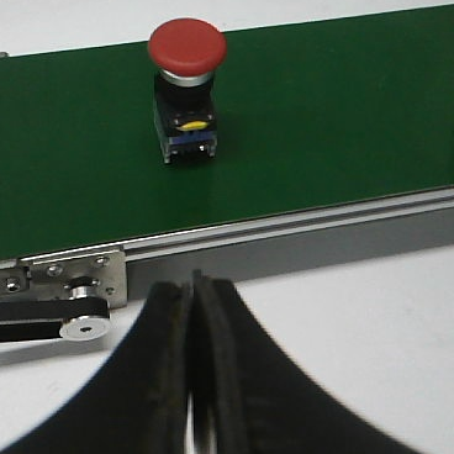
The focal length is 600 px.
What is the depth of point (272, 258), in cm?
38.7
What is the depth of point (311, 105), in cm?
37.4
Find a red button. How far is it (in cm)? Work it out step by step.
Pixel: (185, 46)
Endpoints: (148, 48), (226, 48)
Size in pixels = 226 - 148 = 78 px
Real size ≈ 3.8 cm
Depth = focal length × real size / size in pixels = 600 × 3.8 / 78 = 29.2 cm
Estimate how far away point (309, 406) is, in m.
0.07
